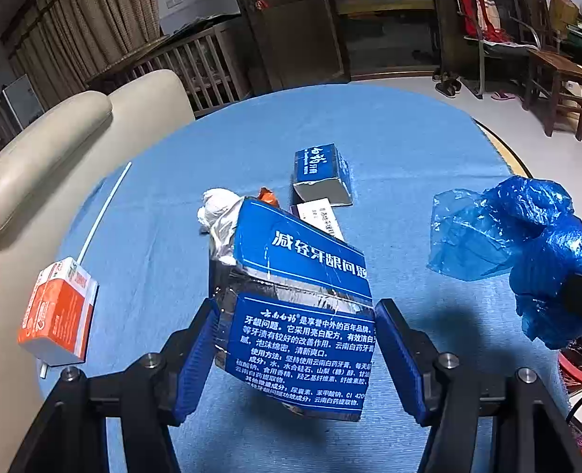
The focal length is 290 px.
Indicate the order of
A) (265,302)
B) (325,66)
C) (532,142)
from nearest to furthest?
(265,302), (532,142), (325,66)

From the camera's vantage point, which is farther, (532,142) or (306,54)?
(306,54)

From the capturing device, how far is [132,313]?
0.321m

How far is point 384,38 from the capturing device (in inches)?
86.87

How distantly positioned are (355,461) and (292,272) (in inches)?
6.73

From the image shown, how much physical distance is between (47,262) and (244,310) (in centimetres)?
66.0

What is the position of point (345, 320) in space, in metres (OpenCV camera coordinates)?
(0.022, 0.034, 0.112)

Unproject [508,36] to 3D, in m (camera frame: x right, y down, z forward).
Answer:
(1.739, -1.598, 1.398)

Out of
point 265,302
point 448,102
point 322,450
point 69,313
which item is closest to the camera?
point 265,302

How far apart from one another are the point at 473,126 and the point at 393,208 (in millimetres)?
264

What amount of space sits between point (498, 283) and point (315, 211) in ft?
0.707

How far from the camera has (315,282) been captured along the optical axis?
0.113m

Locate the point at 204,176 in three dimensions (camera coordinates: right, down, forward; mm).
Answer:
(-157, -108, 500)

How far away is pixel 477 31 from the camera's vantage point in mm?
1346

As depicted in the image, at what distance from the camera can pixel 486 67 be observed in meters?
1.834

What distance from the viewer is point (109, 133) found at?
651mm

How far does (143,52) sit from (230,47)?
71.7 cm

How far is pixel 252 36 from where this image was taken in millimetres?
1517

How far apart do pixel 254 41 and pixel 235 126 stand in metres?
1.365

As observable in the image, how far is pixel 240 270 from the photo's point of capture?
0.331 feet

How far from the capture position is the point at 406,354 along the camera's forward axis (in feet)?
0.278

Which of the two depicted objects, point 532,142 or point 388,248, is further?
point 532,142
